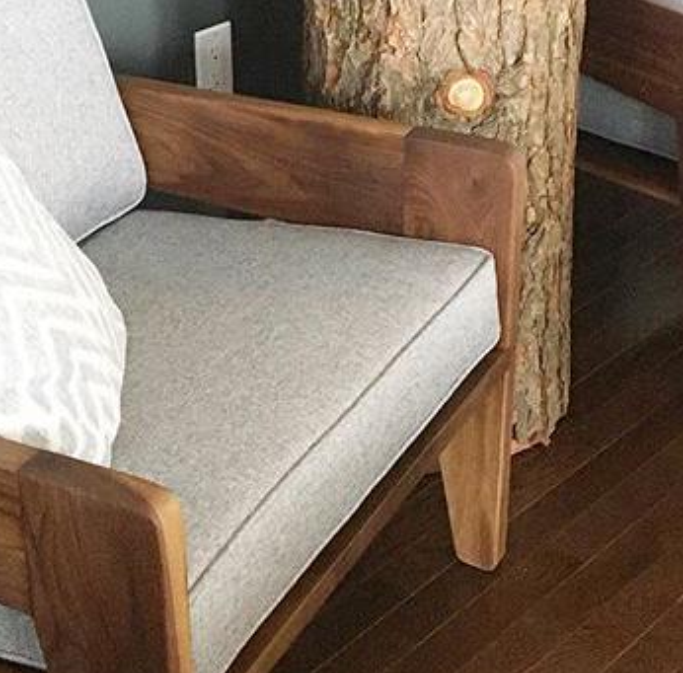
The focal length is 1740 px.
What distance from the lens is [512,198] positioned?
5.77 ft

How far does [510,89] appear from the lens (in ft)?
6.40

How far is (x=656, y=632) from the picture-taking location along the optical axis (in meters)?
1.94

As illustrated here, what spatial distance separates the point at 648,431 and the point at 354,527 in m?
0.74

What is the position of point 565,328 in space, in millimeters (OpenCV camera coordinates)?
(281, -11, 2201)

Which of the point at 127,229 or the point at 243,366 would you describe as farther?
the point at 127,229

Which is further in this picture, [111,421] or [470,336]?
[470,336]

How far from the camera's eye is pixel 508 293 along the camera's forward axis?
1.84 m

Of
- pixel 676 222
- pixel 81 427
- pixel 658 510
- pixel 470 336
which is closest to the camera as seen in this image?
pixel 81 427

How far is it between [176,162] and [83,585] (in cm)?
72

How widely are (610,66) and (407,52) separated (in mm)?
397

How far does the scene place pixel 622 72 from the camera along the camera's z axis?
2.21 meters

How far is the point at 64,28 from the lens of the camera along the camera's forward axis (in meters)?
1.79

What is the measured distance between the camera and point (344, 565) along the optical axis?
5.29 ft

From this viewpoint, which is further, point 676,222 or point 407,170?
point 676,222

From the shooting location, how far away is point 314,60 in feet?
6.68

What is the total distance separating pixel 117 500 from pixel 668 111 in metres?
1.15

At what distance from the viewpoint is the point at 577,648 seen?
1.92 m

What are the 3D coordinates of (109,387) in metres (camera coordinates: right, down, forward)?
(-0.20, 0.04, 1.48)

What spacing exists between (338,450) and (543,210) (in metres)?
0.63

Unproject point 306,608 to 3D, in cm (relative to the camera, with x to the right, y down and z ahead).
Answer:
(-3, 24, 156)

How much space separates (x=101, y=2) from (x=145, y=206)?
0.91ft

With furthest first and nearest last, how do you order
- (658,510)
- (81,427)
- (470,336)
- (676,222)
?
(676,222) > (658,510) > (470,336) > (81,427)
